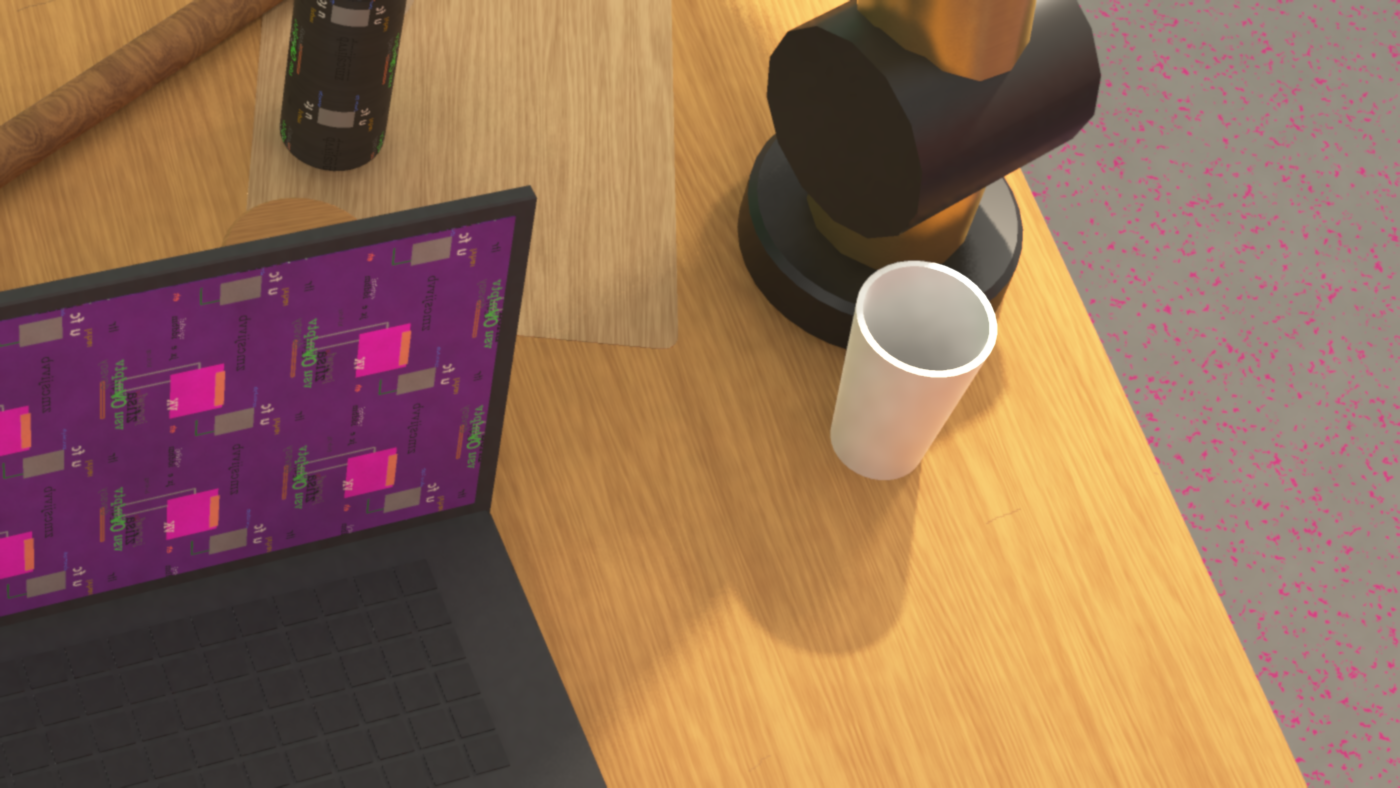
Would you say the point at (238, 539) is behind the point at (1387, 599), depth-wise, from the camera's view? nope
Would you say the point at (1322, 236) is behind the cup @ (893, 393), depth-wise, from the camera's view? yep
Let me know the depth of the point at (171, 751). approximately 133 cm
Quick one: depth of the point at (832, 327)? approximately 153 cm
Please tell me the depth of the point at (227, 650) as seen from the camera. approximately 137 cm
The point at (976, 579) is how far from the camera? approximately 148 cm
Let me check the distance from the point at (832, 327) to the cup @ (893, 393). approximately 10 cm
